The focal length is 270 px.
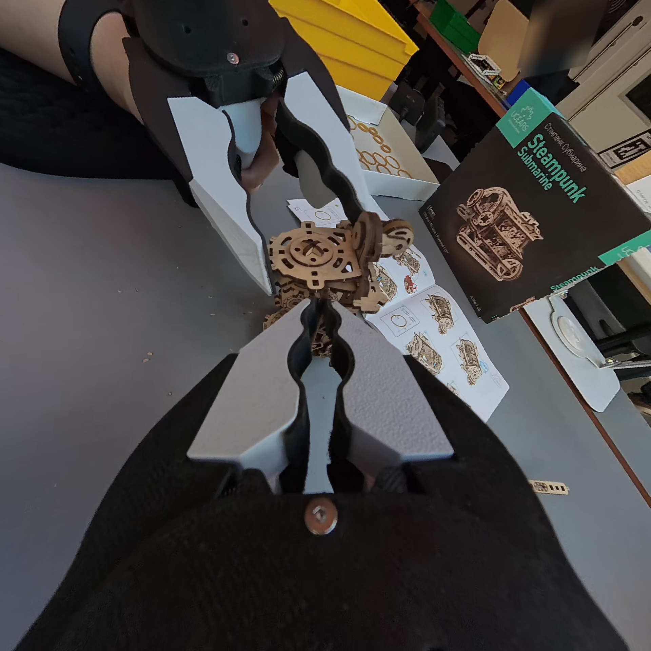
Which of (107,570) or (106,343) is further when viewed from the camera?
(106,343)

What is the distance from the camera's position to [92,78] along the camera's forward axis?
189 millimetres

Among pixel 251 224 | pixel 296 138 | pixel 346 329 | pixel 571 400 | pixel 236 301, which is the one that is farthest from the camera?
pixel 571 400

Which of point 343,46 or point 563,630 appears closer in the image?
point 563,630

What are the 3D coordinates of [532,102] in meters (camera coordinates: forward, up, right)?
(0.286, 0.234, 0.216)

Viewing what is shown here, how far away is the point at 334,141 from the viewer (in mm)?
154

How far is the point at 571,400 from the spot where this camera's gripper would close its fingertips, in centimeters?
42.8

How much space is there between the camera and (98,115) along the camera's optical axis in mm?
208

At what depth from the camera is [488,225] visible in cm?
33.8

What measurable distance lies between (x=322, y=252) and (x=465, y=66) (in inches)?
81.75

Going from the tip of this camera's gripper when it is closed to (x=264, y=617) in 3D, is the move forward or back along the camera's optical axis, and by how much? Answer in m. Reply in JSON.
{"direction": "back", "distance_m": 0.114}

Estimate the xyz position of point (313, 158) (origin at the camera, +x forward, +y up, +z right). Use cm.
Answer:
(16.5, 10.1, -0.7)

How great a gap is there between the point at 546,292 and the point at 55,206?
17.40 inches

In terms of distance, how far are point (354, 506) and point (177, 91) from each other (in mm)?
184

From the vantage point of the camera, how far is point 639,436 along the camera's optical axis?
1.391 feet

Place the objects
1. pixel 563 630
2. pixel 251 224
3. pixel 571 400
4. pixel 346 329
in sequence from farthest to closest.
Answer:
pixel 571 400 > pixel 251 224 > pixel 346 329 > pixel 563 630

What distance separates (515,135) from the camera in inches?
11.86

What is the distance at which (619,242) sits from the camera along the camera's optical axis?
0.246m

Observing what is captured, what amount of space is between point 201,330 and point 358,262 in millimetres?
119

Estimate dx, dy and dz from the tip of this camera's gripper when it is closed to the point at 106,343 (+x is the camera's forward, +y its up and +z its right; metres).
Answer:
(0.010, -0.024, -0.129)

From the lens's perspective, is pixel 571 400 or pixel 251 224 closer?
pixel 251 224

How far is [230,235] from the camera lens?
136 millimetres

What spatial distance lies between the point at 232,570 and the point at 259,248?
121 millimetres

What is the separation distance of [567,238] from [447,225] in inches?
5.50

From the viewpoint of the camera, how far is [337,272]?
0.478 ft

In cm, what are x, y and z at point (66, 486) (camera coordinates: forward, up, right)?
(13.0, -7.7, -12.4)

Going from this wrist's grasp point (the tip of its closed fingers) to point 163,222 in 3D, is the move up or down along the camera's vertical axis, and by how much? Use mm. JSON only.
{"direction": "up", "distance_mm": 68}
